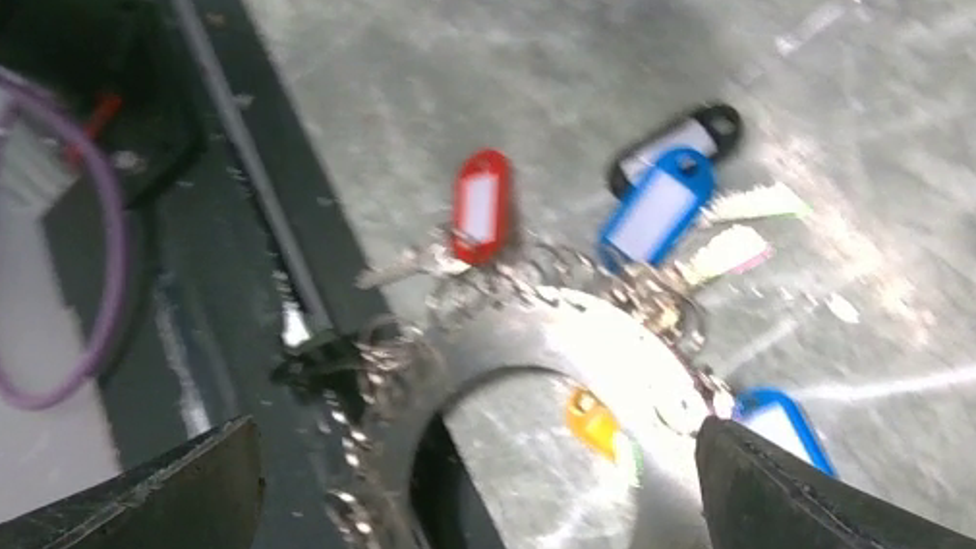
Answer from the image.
If the photo were mistakenly rotated 180 degrees and then flipped left-to-right, which side of centre would the blue tag @ (x=671, y=194) be on, left or right? Right.
If the image were flipped only top to bottom, which side of the grey metal disc would the silver key @ (x=422, y=258) be on, left or right? Left.
Shifting the grey metal disc which way, right or left in the camera view, would widen the horizontal gap between it and the silver key @ (x=422, y=258)? Right.
